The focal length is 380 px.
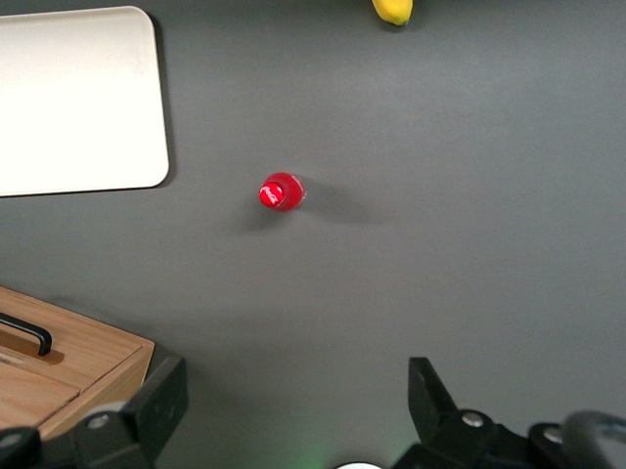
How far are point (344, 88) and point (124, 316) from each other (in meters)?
0.51

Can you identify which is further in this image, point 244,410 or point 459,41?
point 244,410

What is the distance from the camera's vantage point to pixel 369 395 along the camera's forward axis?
63.4 centimetres

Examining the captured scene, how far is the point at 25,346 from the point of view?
0.52m

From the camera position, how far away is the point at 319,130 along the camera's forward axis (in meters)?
0.57

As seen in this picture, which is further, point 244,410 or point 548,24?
point 244,410

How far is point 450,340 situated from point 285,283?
0.29 m

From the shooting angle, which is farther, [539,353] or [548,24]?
[539,353]

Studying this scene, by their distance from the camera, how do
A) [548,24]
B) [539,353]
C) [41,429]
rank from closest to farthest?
[41,429]
[548,24]
[539,353]

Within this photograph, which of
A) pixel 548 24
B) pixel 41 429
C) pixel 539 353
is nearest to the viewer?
pixel 41 429

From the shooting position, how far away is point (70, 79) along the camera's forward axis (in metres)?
0.57

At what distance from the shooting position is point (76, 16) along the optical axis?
22.10 inches

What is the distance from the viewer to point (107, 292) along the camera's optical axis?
62.3 cm

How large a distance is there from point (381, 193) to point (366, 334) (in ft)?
0.76

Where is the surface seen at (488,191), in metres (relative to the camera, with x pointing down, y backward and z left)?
(-0.068, -0.580, -0.265)

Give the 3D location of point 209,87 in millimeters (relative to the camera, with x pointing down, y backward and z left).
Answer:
(-225, -571, 164)

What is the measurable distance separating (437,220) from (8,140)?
689mm

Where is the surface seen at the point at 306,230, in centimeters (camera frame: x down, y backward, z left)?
(-0.8, -59.8, 1.7)

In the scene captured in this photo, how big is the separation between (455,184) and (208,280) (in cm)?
42.0

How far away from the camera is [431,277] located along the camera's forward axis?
1.976 feet

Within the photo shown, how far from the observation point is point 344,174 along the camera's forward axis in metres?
0.58

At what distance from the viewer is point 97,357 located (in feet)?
1.81

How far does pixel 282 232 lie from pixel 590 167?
0.48 m
